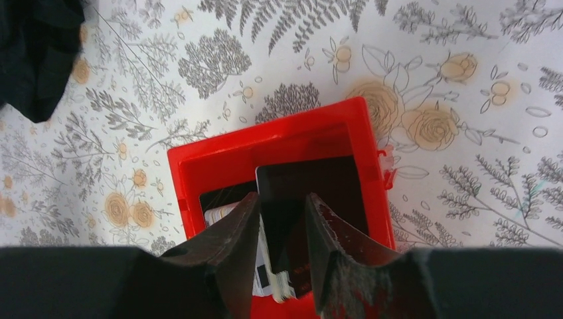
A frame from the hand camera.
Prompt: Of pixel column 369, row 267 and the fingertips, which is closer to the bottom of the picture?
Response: pixel column 369, row 267

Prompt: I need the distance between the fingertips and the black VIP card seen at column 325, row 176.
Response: 0.025 m

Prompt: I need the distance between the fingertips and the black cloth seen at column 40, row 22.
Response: 0.322 m

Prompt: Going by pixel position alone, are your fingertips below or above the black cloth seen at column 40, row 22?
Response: below

